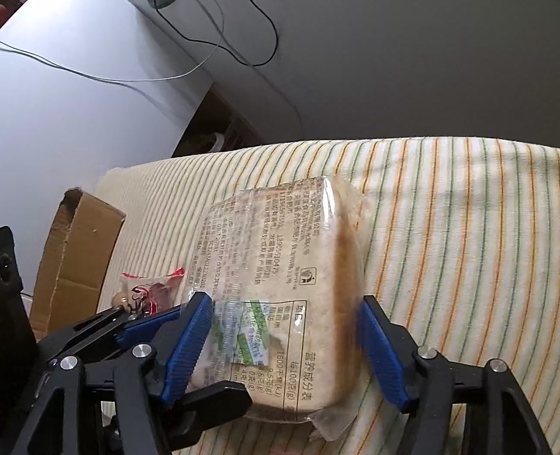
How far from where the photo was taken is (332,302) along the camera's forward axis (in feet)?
0.30

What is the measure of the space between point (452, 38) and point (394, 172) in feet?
1.19

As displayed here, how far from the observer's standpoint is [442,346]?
0.09 m

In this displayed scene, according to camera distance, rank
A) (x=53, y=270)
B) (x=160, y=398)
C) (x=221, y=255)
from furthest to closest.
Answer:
1. (x=53, y=270)
2. (x=221, y=255)
3. (x=160, y=398)

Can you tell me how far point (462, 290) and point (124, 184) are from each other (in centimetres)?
38.2

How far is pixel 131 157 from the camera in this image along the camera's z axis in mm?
476

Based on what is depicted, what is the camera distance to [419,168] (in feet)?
0.40

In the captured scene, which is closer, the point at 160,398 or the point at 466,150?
the point at 160,398

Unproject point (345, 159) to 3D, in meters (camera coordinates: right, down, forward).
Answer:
(0.038, -0.039, 0.148)

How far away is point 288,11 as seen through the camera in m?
0.34

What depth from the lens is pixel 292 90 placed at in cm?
54.1

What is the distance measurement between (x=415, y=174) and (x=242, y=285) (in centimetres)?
9.9

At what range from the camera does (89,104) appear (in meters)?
0.37

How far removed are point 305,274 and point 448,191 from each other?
7.9 cm

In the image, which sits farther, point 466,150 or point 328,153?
point 328,153

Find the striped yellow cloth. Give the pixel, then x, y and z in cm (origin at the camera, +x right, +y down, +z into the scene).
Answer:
[474,234], at (8.6, 0.3, 9.5)

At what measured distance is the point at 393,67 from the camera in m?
0.38

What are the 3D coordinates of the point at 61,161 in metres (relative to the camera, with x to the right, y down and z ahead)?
(-0.398, -0.123, 0.356)
